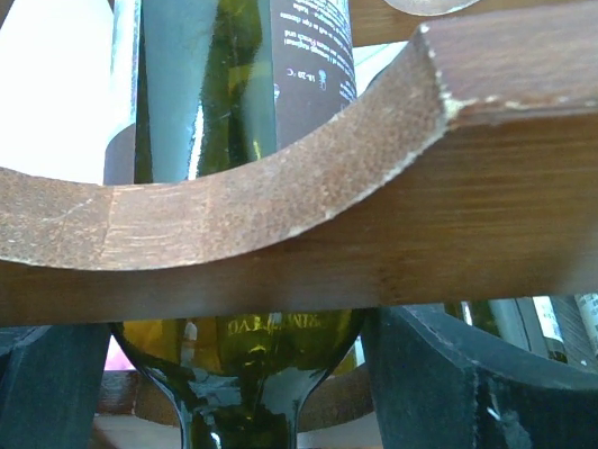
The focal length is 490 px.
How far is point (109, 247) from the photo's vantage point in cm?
6.6

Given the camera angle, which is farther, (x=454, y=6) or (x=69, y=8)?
(x=69, y=8)

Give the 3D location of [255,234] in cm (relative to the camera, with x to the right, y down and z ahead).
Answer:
(-0.6, 0.1, 6.4)

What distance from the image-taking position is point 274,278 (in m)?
0.069

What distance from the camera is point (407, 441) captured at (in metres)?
0.079

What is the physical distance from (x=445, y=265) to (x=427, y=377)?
1.7 cm

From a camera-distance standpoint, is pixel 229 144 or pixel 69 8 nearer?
pixel 229 144

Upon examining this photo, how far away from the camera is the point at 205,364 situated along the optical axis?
0.093 metres

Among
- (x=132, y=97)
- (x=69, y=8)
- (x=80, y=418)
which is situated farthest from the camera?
(x=69, y=8)

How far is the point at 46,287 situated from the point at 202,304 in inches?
0.91

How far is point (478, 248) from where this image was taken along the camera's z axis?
0.212 feet

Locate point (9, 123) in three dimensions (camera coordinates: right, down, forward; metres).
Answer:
(-0.205, -0.072, 0.322)

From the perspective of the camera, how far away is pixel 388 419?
8.9cm

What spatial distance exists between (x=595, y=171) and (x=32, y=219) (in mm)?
70

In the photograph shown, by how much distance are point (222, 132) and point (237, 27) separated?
0.091 ft

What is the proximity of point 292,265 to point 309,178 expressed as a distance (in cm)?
1.2

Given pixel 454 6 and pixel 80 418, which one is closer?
pixel 80 418

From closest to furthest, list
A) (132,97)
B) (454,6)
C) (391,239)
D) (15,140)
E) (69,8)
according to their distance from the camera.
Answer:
(391,239) < (132,97) < (454,6) < (69,8) < (15,140)

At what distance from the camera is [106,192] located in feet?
0.229

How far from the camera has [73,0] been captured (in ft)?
0.988

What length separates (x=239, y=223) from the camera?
66mm

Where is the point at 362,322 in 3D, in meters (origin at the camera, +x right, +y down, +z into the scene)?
(0.014, 0.021, 0.109)

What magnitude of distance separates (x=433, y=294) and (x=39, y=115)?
34.4 cm
